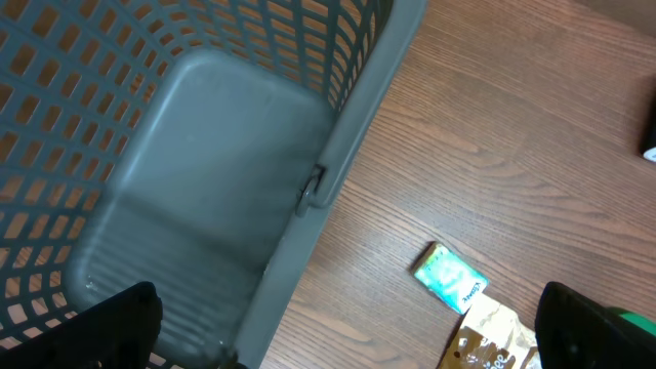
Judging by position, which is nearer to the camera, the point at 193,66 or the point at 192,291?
the point at 192,291

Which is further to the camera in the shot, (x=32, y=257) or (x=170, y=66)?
(x=170, y=66)

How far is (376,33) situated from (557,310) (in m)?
0.151

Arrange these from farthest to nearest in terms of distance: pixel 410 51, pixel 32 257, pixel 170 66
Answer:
pixel 410 51 → pixel 170 66 → pixel 32 257

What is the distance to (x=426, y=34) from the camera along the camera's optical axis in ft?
1.512

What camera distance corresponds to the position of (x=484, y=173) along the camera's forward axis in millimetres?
436

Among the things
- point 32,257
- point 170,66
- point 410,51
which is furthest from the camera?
point 410,51

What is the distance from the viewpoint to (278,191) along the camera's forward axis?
1.374 ft

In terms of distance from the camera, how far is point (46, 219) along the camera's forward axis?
35.7 cm

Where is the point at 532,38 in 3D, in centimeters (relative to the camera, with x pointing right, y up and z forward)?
(28.2, 20.4, 45.6)

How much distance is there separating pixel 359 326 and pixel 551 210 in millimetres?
290

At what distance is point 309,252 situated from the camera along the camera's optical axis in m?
0.162

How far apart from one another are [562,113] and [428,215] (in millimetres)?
229

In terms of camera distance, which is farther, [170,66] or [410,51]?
[410,51]

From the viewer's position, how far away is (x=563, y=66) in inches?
17.73

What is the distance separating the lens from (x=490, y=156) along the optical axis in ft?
1.438

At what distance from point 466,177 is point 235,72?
0.334 meters

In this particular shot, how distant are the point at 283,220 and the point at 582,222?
384 millimetres

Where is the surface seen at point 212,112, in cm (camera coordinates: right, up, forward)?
(-15.1, 9.5, 43.1)

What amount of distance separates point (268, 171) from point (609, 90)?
0.469 m

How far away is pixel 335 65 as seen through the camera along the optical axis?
337mm

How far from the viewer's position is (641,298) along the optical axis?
0.413 m

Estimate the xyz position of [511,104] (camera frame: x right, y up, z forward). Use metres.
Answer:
(0.247, 0.110, 0.446)
